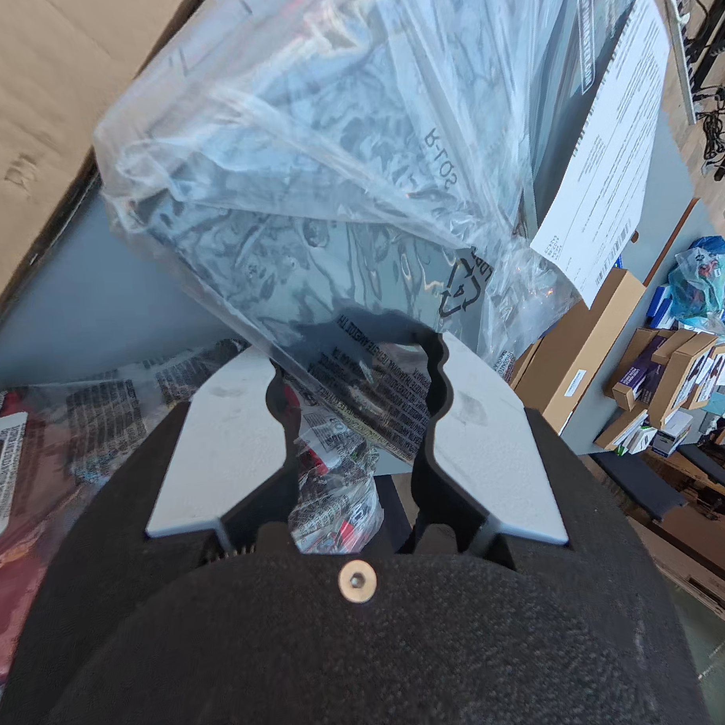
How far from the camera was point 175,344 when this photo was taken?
312mm

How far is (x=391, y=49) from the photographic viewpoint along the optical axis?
89mm

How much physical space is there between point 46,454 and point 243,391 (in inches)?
7.36

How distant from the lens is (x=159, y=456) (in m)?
0.07

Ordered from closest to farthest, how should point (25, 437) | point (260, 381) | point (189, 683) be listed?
point (189, 683) < point (260, 381) < point (25, 437)

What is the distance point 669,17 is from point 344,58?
2.46 m

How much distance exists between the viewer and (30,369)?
26.1cm

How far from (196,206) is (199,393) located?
0.05 m

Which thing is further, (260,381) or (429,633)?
(260,381)

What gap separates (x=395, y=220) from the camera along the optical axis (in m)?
0.11

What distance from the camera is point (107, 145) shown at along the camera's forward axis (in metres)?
0.09

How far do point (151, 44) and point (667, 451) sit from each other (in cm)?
182.3

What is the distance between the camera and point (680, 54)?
156.1cm

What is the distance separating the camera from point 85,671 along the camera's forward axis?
41 mm

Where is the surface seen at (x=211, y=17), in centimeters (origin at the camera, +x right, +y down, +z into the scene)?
(-4.2, -9.6, 8.6)

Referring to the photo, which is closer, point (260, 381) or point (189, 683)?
point (189, 683)

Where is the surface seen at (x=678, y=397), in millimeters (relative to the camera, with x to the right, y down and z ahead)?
(841, 91, 858)

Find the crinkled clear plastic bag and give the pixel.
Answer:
(307,177)
